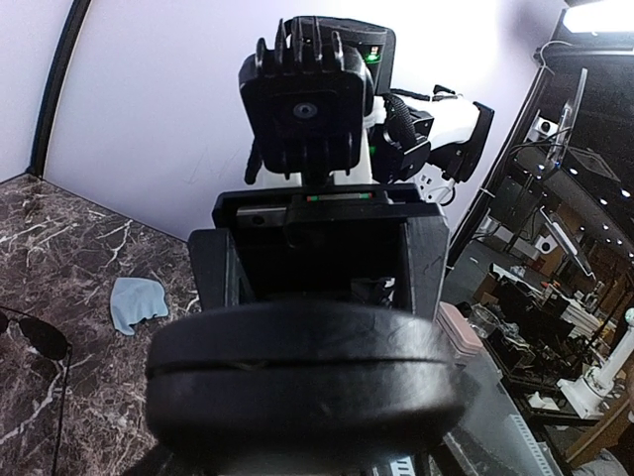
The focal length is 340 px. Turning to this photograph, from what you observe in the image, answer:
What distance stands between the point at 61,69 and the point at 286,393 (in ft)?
2.752

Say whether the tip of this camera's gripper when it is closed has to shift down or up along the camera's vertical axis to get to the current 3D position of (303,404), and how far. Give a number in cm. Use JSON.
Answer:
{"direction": "up", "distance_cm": 3.1}

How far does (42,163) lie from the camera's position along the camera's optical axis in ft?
2.075

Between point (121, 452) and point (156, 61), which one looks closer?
point (121, 452)

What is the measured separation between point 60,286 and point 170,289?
0.179 metres

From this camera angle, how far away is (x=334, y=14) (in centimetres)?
56.7

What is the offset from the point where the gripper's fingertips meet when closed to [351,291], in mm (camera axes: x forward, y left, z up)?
(81, -20, 27)

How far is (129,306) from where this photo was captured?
41.6cm

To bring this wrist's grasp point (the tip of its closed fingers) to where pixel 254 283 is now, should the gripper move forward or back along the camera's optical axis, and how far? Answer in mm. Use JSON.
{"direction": "forward", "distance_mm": 80}

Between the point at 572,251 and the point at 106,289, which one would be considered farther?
the point at 572,251

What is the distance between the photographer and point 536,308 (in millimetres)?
2867

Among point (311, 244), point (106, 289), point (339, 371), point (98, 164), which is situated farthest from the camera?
point (98, 164)

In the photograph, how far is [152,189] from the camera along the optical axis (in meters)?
0.693

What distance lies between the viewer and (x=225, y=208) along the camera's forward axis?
6.33 inches

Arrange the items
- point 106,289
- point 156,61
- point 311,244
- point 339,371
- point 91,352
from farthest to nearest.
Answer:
1. point 156,61
2. point 106,289
3. point 91,352
4. point 311,244
5. point 339,371

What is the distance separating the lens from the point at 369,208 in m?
0.148

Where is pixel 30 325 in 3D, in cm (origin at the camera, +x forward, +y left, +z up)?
(26.7, 29.3, -9.1)

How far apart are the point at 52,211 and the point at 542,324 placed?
388.8 cm

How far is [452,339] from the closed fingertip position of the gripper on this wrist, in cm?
69.0

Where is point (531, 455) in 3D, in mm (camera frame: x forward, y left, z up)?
(474, -438, -425)

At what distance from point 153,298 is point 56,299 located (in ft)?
0.477

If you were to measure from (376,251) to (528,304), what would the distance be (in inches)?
141.54

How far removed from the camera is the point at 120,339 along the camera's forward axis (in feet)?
1.239

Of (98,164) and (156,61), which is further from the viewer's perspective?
(98,164)

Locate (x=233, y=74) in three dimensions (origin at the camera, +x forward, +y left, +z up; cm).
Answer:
(60.8, 14.9, 32.4)

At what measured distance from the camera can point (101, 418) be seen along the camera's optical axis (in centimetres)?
27.1

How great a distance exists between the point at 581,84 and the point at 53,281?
3.172 ft
